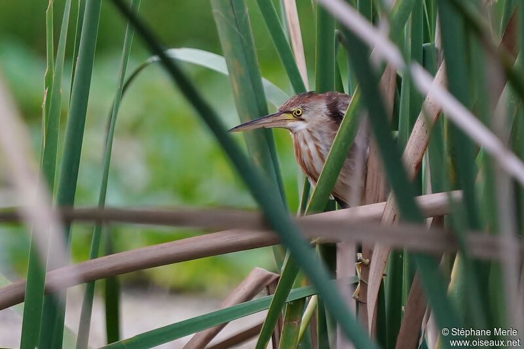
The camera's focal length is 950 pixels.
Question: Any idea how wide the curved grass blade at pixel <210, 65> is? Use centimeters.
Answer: 1.1 centimeters

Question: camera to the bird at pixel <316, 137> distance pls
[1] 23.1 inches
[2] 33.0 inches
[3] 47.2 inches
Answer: 2

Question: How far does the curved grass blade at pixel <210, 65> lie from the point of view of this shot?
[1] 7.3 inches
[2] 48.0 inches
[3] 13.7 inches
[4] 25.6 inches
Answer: 4

